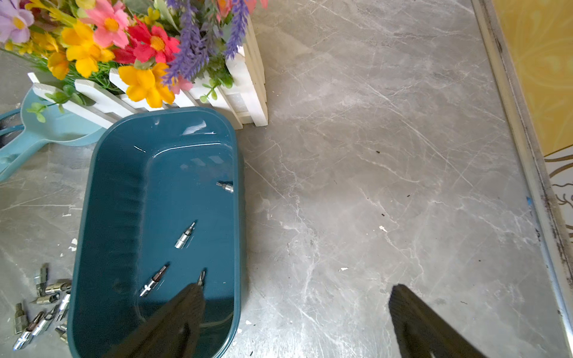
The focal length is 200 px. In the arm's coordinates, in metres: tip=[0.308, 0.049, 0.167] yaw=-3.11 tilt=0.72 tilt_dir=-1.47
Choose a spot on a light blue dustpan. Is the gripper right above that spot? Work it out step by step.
Light blue dustpan: pixel (68, 129)
Where the gripper would land: (301, 258)
Error right in the picture ≈ -0.355 m
Error up in the picture ≈ 0.168 m
Picture right, in the arm's axes = (cos(yaw), sin(yaw)) = (cos(-3.11), sin(-3.11)) = (-1.000, -0.032)
Picture up, in the arm's axes = (-sin(yaw), cos(yaw)) = (0.032, -1.000)
Move = error right × picture right + error up × picture up = -0.355 × (-1.000, -0.032) + 0.168 × (0.032, -1.000) = (0.360, -0.157) m
New position = tip + move = (0.308, 0.049) + (0.360, -0.157) = (0.668, -0.108) m
Length of the move = √(0.360² + (-0.157)²) = 0.393 m
Lined up (within 0.02 m)? 0.393 ≥ 0.02, so no
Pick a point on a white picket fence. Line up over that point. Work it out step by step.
White picket fence: pixel (239, 102)
Where the gripper would land: (301, 258)
Error right in the picture ≈ -0.075 m
Error up in the picture ≈ 0.172 m
Picture right, in the arm's axes = (cos(yaw), sin(yaw)) = (cos(-3.11), sin(-3.11)) = (-1.000, -0.032)
Picture up, in the arm's axes = (-sin(yaw), cos(yaw)) = (0.032, -1.000)
Move = error right × picture right + error up × picture up = -0.075 × (-1.000, -0.032) + 0.172 × (0.032, -1.000) = (0.081, -0.170) m
New position = tip + move = (0.308, 0.049) + (0.081, -0.170) = (0.389, -0.121) m
Length of the move = √(0.081² + (-0.170)²) = 0.188 m
Lined up before the move (within 0.02 m)? 0.188 ≥ 0.02, so no
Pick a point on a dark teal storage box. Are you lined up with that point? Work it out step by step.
Dark teal storage box: pixel (164, 154)
Where the gripper would land: (301, 258)
Error right in the picture ≈ -0.196 m
Error up in the picture ≈ 0.128 m
Picture right, in the arm's axes = (cos(yaw), sin(yaw)) = (cos(-3.11), sin(-3.11)) = (-1.000, -0.032)
Picture up, in the arm's axes = (-sin(yaw), cos(yaw)) = (0.032, -1.000)
Move = error right × picture right + error up × picture up = -0.196 × (-1.000, -0.032) + 0.128 × (0.032, -1.000) = (0.200, -0.122) m
New position = tip + move = (0.308, 0.049) + (0.200, -0.122) = (0.508, -0.073) m
Length of the move = √(0.200² + (-0.122)²) = 0.234 m
Lined up (within 0.02 m)? 0.234 ≥ 0.02, so no
